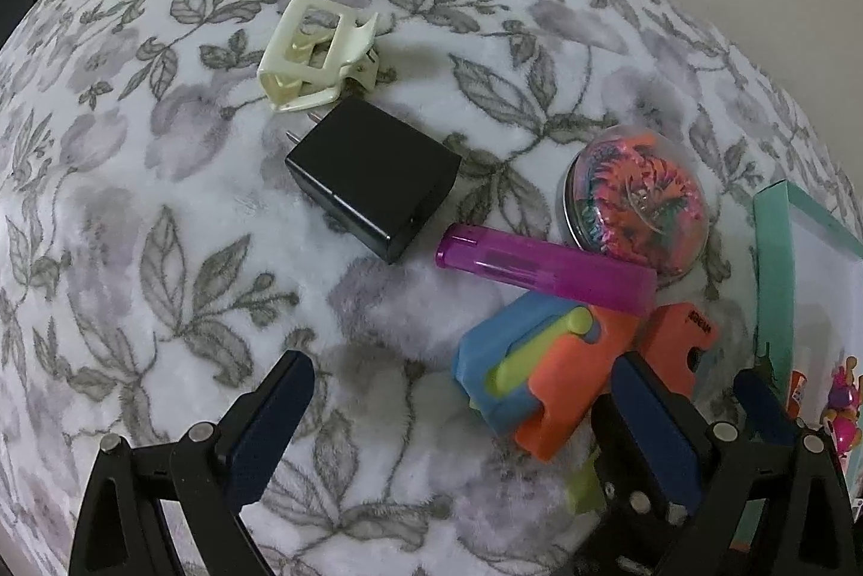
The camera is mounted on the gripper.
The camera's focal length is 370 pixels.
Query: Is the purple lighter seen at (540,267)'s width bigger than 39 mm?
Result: No
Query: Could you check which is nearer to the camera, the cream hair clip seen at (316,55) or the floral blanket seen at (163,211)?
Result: floral blanket
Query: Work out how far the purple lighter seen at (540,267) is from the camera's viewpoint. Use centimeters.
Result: 13
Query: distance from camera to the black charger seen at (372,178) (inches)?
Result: 5
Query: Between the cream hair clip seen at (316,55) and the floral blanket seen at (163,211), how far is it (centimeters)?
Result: 10
